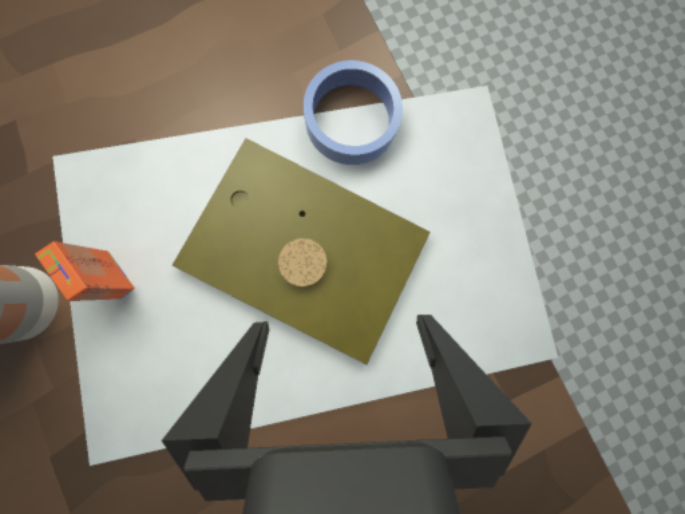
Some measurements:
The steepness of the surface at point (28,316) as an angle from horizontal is 90°.
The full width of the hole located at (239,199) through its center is 17 mm.
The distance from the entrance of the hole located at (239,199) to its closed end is 4 mm.
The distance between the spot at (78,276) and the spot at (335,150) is 225 mm.
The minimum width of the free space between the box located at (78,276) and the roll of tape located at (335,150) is 214 mm.
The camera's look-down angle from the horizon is 83°.
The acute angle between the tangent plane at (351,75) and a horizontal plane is 89°.
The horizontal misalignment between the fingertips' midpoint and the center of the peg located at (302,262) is 51 mm.
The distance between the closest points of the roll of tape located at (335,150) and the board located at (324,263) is 23 mm.
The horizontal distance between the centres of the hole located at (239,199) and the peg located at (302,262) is 83 mm.
